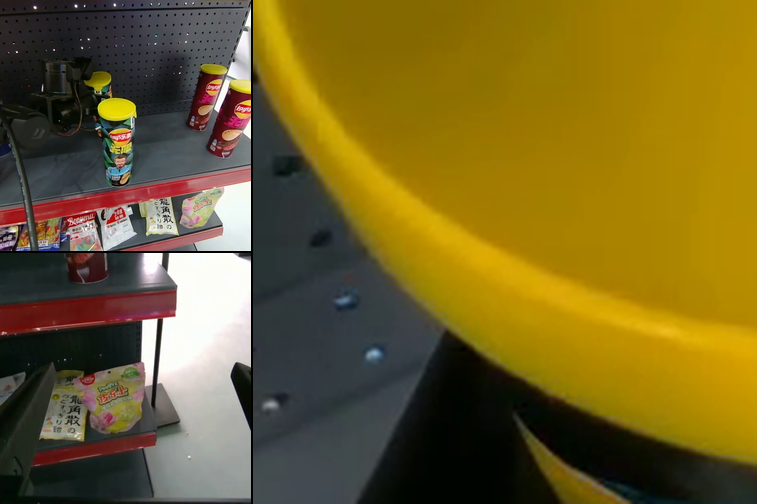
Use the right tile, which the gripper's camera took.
In this image, the depth of point (267, 320) is roughly 256 millimetres.
Measured from the camera, point (351, 300) is 265 millimetres away.
The picture puts point (361, 411) at a depth of 278 millimetres.
The camera sees point (264, 187) at a depth of 233 millimetres.
Looking through the camera, point (287, 431) is about 278 millimetres away.
